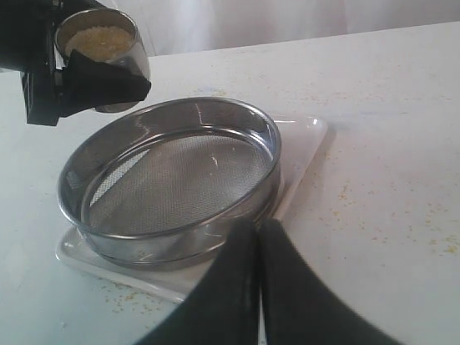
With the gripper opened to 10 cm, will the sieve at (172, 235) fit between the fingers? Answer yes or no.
No
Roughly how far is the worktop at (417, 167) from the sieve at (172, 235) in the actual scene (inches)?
9.2 in
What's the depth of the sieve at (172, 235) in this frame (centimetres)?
30.0 cm
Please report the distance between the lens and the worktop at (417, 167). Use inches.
15.2 in
